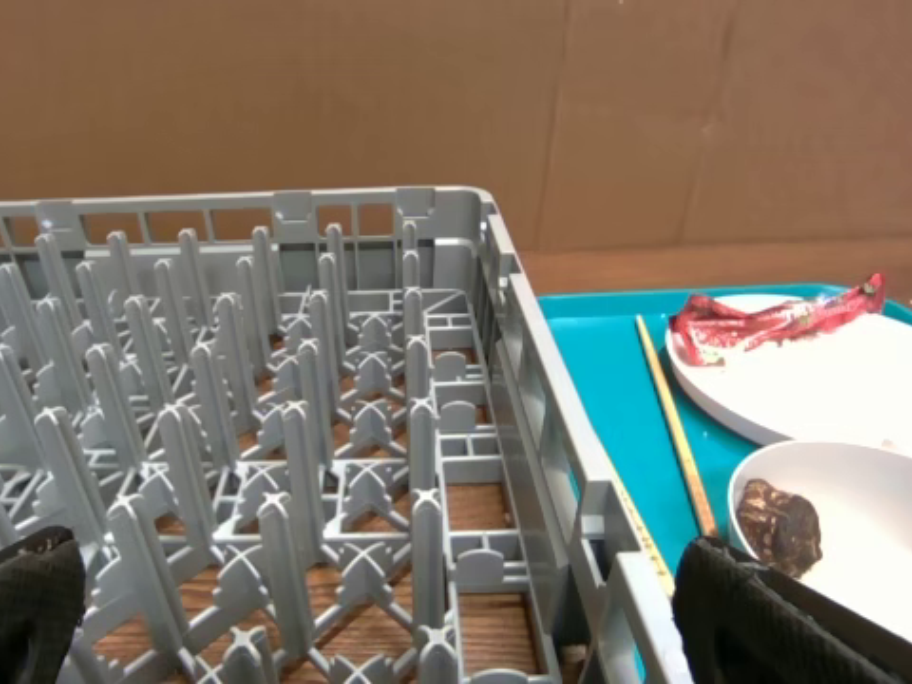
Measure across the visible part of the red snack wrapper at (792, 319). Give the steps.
Actual span ≈ 13.6 cm
Endpoints: (674, 333), (879, 309)
Apparent span = √((879 − 674)² + (333 − 309)²) = 206 px
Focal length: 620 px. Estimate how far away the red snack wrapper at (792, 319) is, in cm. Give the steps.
Distance from the camera = focal length × actual span ÷ apparent span = 620 × 13.6 ÷ 206 = 40.9 cm
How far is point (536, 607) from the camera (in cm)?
25.4
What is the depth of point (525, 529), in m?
0.275
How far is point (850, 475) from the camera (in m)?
0.287
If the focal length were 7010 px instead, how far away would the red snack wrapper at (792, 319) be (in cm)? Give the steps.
Distance from the camera = focal length × actual span ÷ apparent span = 7010 × 13.6 ÷ 206 = 462.8 cm
